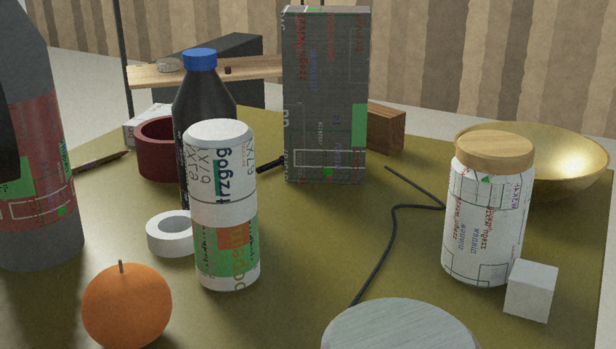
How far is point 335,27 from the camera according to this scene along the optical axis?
587 mm

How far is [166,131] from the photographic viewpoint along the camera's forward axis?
72.5cm

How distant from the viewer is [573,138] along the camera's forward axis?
2.195ft

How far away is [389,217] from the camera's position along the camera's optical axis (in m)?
0.59

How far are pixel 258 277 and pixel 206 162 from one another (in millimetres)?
120

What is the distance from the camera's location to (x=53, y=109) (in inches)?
19.14

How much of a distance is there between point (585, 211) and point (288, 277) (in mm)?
318

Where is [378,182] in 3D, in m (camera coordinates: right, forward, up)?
(0.079, 0.666, -0.009)

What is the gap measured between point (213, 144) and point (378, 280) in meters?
0.18

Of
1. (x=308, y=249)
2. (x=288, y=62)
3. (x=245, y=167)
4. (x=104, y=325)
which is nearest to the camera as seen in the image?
(x=104, y=325)

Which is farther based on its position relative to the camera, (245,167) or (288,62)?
(288,62)

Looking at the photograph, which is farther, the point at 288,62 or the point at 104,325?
the point at 288,62

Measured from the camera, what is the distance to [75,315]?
0.46 m

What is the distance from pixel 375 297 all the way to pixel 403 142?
12.06 inches

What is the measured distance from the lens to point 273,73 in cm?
209.2

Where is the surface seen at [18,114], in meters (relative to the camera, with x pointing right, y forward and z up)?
(-0.223, 0.459, 0.046)

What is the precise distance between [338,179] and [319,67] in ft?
0.42

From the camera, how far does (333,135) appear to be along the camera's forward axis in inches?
25.05

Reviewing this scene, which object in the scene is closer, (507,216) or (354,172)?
(507,216)

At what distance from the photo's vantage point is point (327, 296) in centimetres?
48.1

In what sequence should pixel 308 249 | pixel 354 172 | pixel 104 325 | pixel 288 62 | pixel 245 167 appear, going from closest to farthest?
1. pixel 104 325
2. pixel 245 167
3. pixel 308 249
4. pixel 288 62
5. pixel 354 172

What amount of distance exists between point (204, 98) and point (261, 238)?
0.14 m

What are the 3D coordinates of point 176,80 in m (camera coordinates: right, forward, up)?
(-0.445, 2.021, 0.319)
